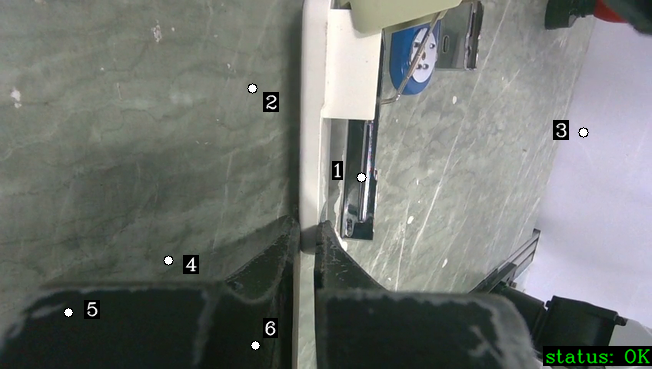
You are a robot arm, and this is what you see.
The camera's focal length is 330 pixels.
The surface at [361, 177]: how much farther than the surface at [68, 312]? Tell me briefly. By about 103mm.
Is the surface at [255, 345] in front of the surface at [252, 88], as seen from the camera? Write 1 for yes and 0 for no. 1
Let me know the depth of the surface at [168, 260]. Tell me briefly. 118mm, roughly.
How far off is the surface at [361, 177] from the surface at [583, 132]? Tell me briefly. ~680mm
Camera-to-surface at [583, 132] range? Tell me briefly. Roughly 617mm.
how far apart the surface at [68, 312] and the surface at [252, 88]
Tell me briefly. 104mm or so.
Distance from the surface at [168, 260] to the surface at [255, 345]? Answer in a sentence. That's roughly 79mm.
